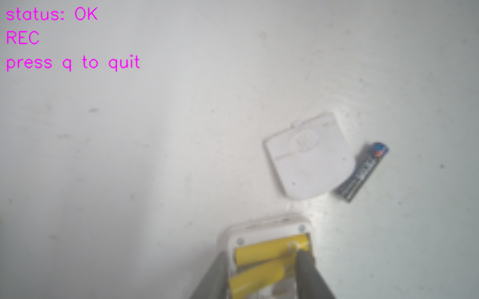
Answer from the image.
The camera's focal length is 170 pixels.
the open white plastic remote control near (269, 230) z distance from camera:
9.3 centimetres.
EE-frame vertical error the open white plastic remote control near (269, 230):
Up 1.4 centimetres.
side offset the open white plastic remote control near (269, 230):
Right 0.8 centimetres.
